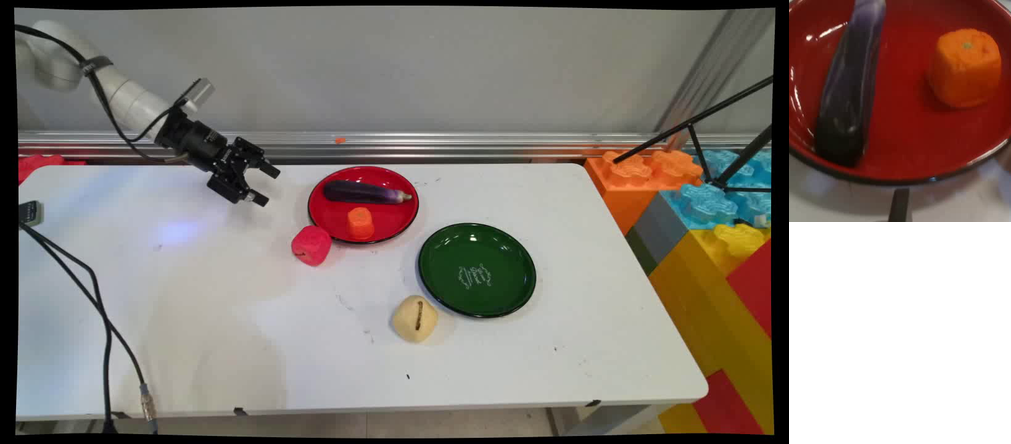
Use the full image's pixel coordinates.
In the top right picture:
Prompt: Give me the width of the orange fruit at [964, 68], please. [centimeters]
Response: ~6.4 cm.

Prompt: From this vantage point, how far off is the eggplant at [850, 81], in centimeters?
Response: ~33.1 cm.

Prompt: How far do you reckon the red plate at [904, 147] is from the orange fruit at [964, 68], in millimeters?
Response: ~83 mm.

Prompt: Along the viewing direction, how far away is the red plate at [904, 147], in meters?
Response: ~0.340 m.

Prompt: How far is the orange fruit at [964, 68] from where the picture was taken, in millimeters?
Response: ~333 mm.

